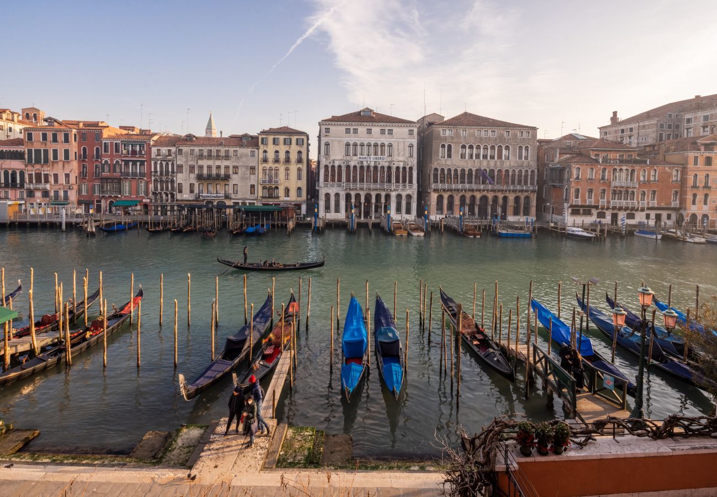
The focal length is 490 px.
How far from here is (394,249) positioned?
35.5 metres

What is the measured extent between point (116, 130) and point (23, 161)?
376 inches

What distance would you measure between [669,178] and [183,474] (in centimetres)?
5159

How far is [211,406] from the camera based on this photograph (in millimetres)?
10969

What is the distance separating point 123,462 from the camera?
780 centimetres

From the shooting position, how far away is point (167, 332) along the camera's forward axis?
52.2ft

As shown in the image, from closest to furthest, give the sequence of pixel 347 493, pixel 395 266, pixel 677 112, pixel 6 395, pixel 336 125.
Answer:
pixel 347 493
pixel 6 395
pixel 395 266
pixel 336 125
pixel 677 112

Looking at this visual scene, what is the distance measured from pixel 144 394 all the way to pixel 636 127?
64061 millimetres

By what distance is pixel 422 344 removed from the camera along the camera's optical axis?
1530 centimetres

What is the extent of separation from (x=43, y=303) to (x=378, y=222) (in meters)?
34.2

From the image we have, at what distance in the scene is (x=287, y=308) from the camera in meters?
18.0

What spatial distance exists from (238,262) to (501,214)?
1244 inches

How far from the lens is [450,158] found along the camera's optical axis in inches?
1923

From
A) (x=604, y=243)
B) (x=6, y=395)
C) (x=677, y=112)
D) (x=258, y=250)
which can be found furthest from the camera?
(x=677, y=112)

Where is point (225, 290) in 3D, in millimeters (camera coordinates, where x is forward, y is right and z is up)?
(21781, -5866, -1842)

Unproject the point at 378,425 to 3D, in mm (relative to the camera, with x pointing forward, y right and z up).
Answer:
(10430, 426, -3743)

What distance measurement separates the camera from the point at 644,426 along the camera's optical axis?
20.2ft

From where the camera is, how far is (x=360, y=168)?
49.0 m

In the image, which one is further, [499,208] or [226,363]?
[499,208]

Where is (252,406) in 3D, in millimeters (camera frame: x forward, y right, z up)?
(7980, -1711, -2561)

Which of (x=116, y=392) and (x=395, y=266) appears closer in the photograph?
(x=116, y=392)

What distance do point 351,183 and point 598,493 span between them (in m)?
44.3

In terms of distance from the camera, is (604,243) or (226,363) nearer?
(226,363)
